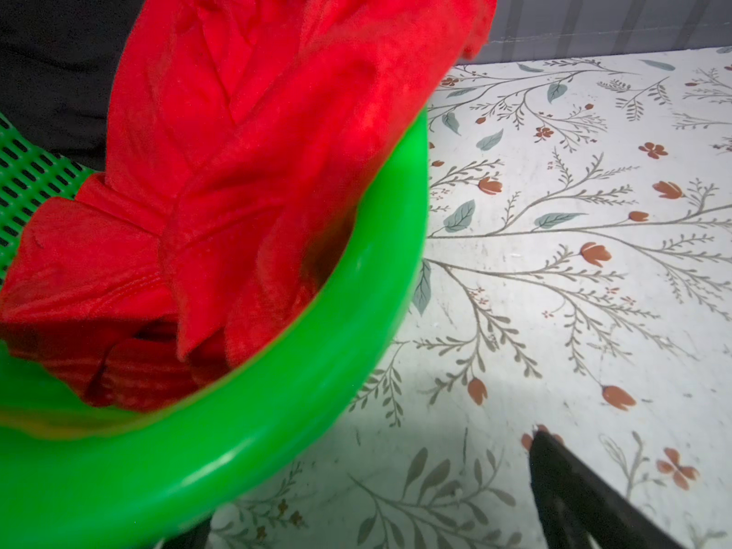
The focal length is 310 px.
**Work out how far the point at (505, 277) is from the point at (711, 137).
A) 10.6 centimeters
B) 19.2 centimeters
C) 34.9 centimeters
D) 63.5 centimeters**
B) 19.2 centimeters

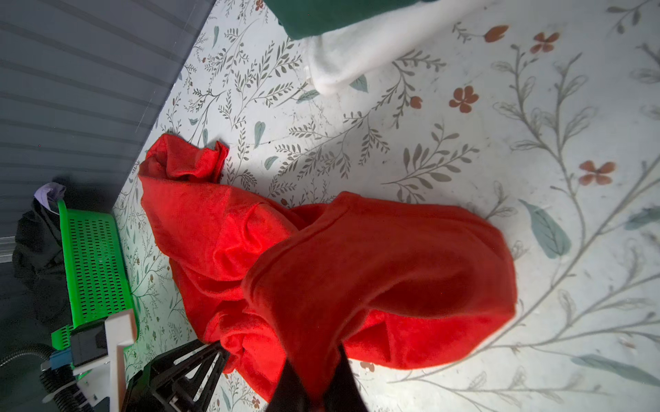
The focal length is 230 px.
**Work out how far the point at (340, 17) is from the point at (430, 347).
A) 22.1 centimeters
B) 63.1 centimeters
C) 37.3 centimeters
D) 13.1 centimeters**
A) 22.1 centimeters

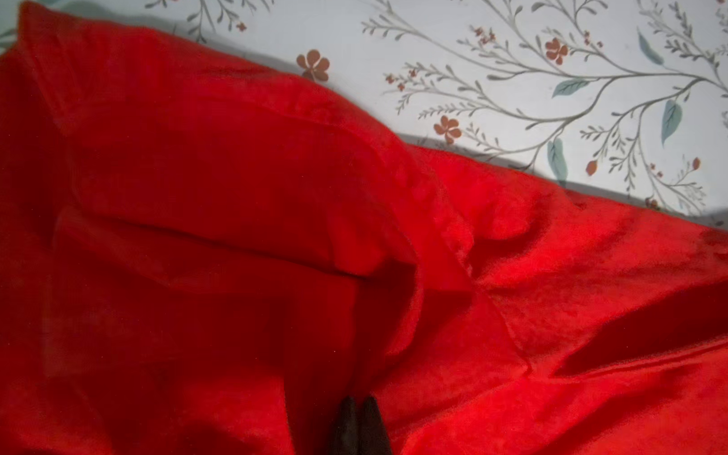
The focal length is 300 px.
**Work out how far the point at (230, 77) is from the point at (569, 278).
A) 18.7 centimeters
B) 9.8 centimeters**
A) 18.7 centimeters

